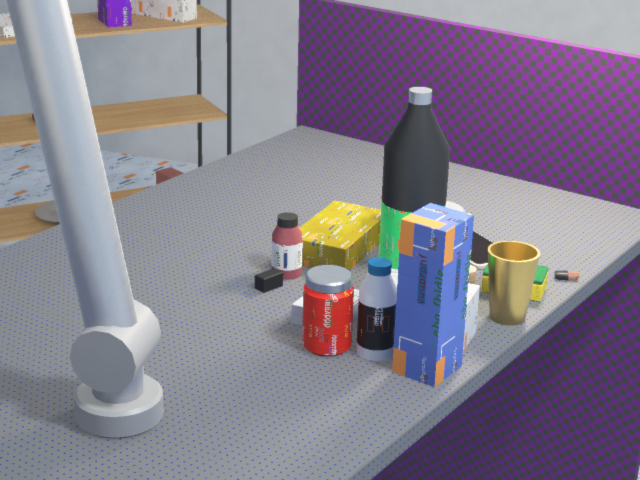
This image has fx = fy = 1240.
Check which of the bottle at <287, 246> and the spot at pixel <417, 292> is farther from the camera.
Farther: the bottle at <287, 246>

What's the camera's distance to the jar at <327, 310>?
Approximately 1.56 m.

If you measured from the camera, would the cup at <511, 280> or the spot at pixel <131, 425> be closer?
I'd say the spot at pixel <131, 425>.

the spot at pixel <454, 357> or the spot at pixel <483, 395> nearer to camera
The spot at pixel <454, 357> sits closer.

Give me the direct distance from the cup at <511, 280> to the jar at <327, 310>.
Straight line: 0.27 m.

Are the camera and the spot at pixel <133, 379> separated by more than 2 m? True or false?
False

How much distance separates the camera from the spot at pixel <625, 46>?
Maybe 4.00 m.

